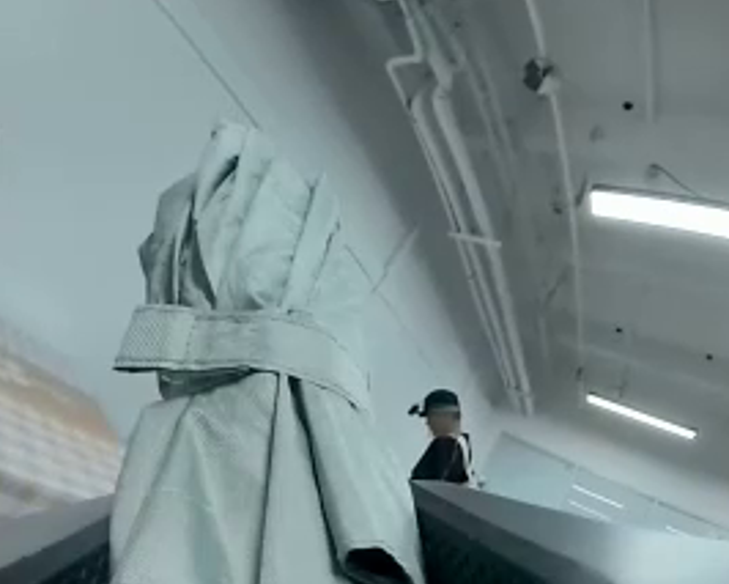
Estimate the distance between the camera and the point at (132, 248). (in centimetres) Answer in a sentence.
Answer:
It's about 153 cm away.
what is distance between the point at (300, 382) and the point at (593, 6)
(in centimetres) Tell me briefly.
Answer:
278 cm
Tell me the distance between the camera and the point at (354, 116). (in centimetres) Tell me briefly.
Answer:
Approximately 239 cm.
